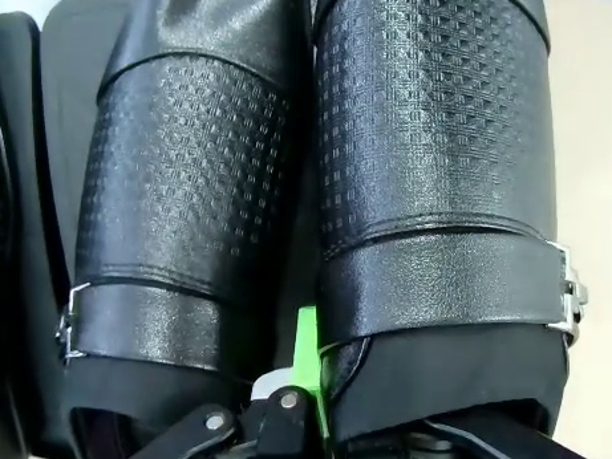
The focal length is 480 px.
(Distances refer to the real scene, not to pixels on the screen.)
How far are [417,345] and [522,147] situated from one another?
2.09 inches

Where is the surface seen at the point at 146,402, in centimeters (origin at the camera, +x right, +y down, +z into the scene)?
(-4.4, 4.8, 12.3)

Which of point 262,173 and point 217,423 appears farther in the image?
point 262,173

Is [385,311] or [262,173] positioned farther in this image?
[262,173]

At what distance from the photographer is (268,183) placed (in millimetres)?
151

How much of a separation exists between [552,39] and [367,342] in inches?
11.87

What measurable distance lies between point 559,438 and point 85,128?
1.211 ft

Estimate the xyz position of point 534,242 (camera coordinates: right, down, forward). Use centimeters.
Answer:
(5.1, 0.3, 10.0)

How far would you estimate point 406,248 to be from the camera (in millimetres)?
100

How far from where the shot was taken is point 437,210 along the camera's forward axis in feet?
0.33

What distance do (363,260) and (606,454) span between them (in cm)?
35.1

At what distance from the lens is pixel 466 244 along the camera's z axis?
97 millimetres

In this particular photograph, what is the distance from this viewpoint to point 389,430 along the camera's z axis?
9.3 cm

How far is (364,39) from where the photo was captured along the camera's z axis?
4.44 inches

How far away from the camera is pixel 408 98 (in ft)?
0.35

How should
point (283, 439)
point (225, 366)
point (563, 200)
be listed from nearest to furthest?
1. point (283, 439)
2. point (225, 366)
3. point (563, 200)

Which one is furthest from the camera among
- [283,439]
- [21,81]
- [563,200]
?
[563,200]

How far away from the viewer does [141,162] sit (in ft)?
0.47

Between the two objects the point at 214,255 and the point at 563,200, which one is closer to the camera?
the point at 214,255

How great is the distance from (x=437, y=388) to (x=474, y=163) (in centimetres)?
4.9

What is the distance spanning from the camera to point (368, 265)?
0.339 feet

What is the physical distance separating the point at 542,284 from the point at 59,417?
0.874ft

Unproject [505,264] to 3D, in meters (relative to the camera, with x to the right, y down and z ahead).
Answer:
(0.042, 0.008, 0.097)
